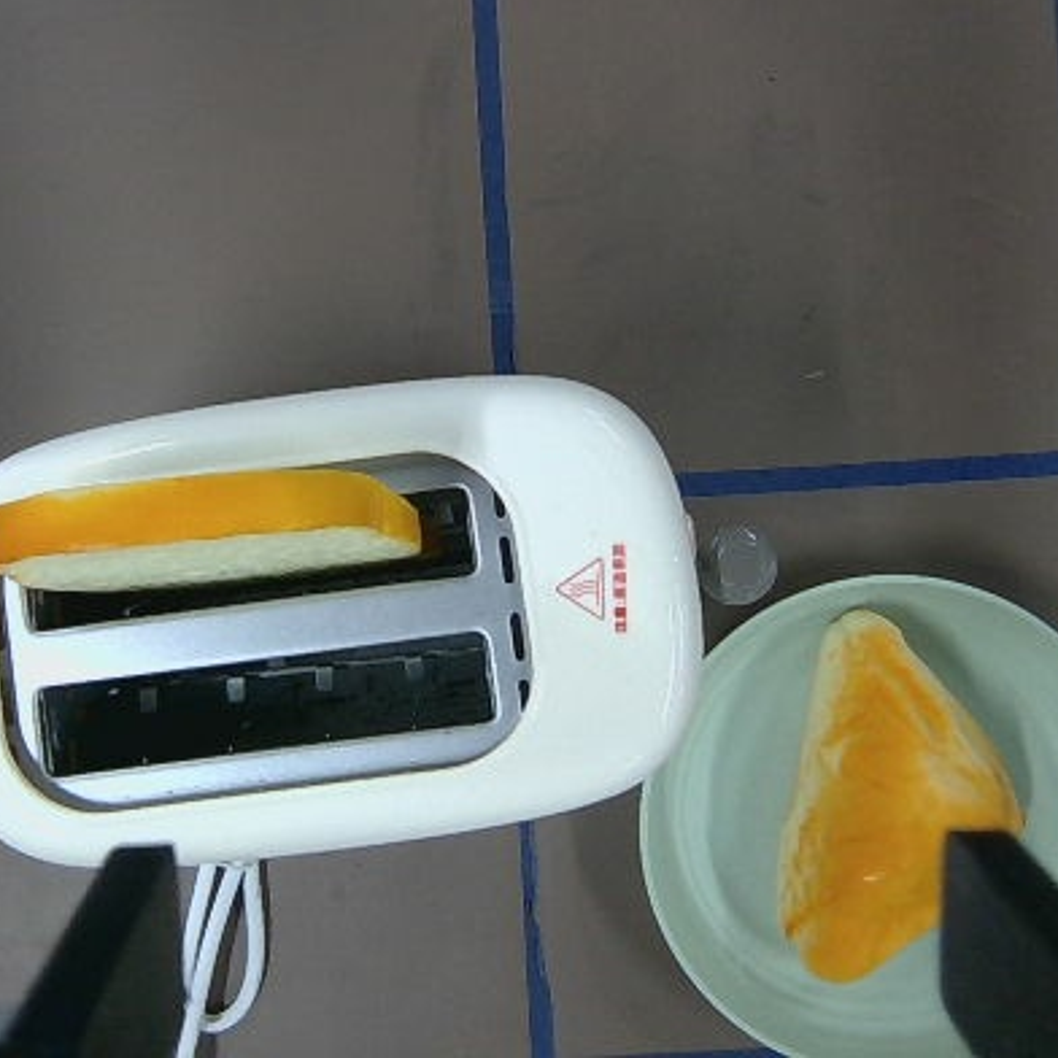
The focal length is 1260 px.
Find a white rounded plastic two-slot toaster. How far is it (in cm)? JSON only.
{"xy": [497, 678], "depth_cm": 35.7}
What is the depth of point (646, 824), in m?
0.493
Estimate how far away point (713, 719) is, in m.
0.510
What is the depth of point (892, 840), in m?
0.468
